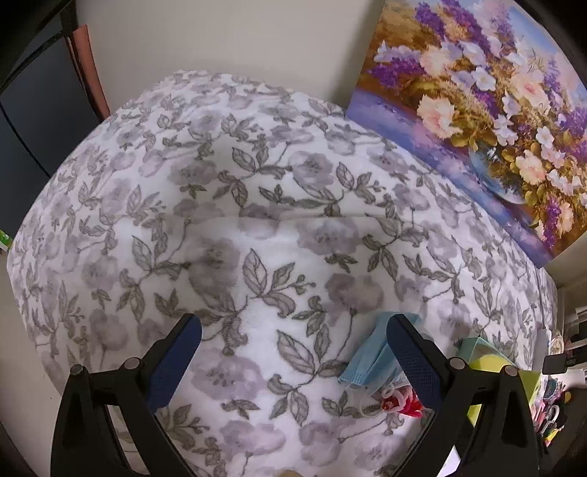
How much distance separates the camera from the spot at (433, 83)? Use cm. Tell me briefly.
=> Measured from the camera, the spot at (433, 83) is 22.8 cm away.
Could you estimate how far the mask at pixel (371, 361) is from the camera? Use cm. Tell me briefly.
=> The mask at pixel (371, 361) lies at roughly 19.2 cm from the camera.
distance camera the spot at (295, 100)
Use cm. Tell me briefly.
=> The z-distance from the camera to the spot at (295, 100) is 37.1 cm.
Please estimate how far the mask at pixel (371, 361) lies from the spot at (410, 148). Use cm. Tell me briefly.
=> distance from the mask at pixel (371, 361) to the spot at (410, 148) is roughly 36.3 cm
